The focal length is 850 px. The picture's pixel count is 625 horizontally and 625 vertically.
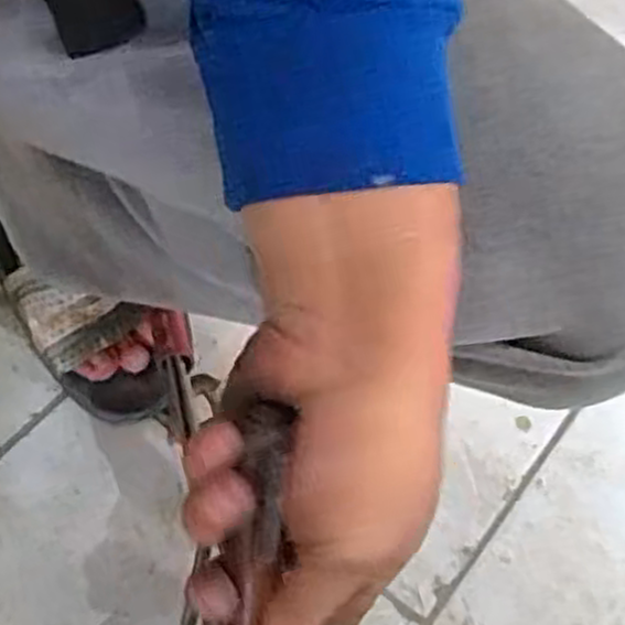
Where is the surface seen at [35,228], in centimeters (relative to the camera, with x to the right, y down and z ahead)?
(-17.2, -5.2, 53.2)

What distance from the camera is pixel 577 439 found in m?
0.631

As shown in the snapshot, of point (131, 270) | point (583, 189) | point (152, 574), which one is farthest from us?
point (152, 574)

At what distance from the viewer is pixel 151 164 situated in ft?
1.215

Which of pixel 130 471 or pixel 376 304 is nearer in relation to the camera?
pixel 376 304

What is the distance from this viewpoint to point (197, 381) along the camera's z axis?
59.8cm

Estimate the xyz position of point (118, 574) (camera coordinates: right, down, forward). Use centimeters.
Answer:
(-12.9, 17.4, 55.5)

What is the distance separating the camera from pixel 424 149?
0.265 m

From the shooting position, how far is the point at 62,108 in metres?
0.374

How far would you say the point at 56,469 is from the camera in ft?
1.937

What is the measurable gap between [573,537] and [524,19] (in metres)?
0.404

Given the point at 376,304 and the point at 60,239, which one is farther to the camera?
the point at 60,239

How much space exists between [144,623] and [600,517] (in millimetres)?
324

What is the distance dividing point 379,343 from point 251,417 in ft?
0.180

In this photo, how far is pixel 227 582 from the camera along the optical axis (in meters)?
0.298

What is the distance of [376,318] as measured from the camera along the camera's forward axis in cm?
26.2

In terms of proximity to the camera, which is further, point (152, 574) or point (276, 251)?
point (152, 574)

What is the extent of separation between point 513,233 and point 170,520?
0.370 metres

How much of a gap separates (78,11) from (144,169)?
0.069 m

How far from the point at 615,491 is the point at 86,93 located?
457 millimetres

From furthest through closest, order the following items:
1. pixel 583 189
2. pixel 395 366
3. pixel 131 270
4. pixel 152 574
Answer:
1. pixel 152 574
2. pixel 131 270
3. pixel 583 189
4. pixel 395 366

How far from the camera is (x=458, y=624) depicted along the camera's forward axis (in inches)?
22.09

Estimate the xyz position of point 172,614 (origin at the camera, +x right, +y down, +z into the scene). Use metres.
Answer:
(-0.092, 0.198, 0.547)
